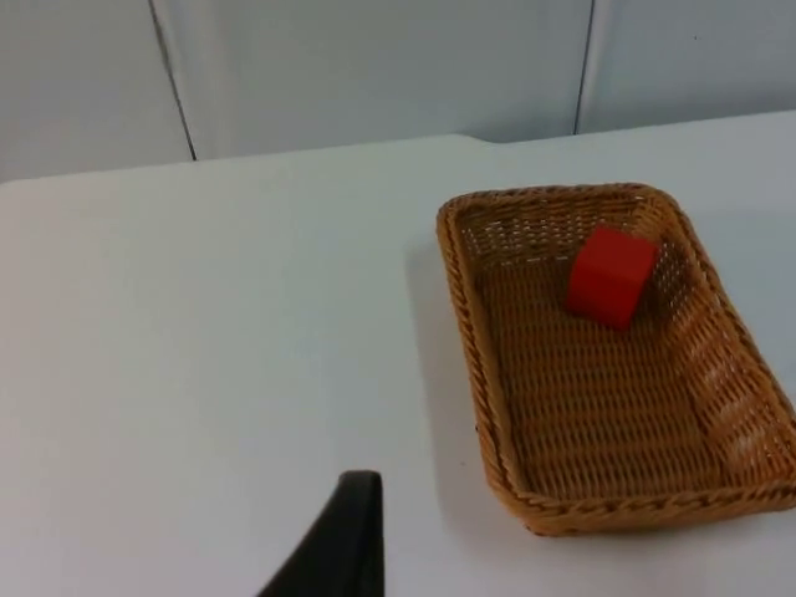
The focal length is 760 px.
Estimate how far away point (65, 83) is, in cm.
68.6
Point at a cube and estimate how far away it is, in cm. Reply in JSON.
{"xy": [610, 275], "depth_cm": 53.5}
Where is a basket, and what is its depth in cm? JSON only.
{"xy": [463, 312], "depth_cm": 51.6}
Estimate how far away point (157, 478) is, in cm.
50.1
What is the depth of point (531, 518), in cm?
40.8
